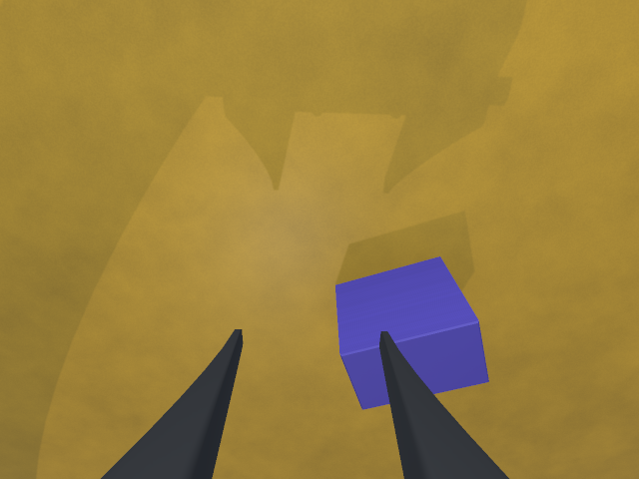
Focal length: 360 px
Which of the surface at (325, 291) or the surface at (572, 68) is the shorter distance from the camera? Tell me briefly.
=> The surface at (572, 68), by the look of it.
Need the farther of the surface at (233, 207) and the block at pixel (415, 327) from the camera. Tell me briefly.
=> Probably the surface at (233, 207).
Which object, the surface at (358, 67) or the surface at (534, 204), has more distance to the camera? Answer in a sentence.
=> The more distant is the surface at (534, 204).
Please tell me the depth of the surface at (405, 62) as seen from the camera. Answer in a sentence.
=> The depth is 16.4 centimeters.
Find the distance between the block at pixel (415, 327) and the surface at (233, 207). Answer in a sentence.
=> I get 11.1 centimeters.
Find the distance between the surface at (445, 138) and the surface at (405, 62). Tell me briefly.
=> roughly 4.1 centimeters
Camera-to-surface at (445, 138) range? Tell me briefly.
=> Approximately 17.9 centimeters.
